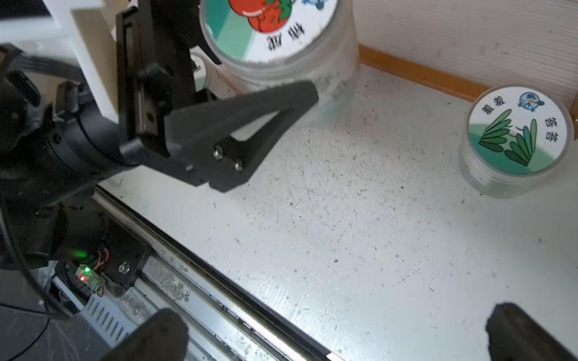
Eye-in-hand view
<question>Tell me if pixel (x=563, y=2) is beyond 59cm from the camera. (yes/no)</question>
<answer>no</answer>
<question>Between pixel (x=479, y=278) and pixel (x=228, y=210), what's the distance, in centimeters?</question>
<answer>~31.1cm</answer>
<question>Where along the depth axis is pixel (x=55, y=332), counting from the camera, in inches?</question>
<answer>~19.9in</answer>
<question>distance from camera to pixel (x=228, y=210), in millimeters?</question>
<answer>~443mm</answer>
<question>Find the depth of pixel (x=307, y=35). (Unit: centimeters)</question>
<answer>~16.7cm</answer>
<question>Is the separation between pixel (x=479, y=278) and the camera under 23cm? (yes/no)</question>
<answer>no</answer>
